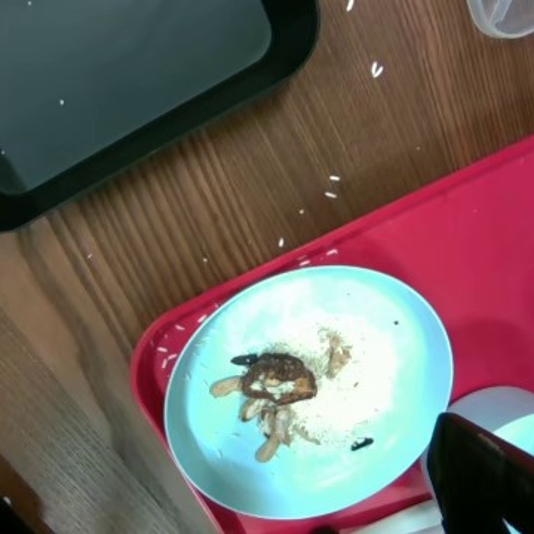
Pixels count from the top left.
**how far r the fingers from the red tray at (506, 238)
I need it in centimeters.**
29 cm

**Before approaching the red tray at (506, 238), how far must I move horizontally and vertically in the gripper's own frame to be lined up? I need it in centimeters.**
19 cm right, then 4 cm down

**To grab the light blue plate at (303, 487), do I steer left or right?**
right

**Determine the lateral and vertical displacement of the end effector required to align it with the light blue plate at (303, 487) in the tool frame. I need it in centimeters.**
7 cm right, then 21 cm down

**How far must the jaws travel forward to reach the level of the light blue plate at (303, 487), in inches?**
6 in

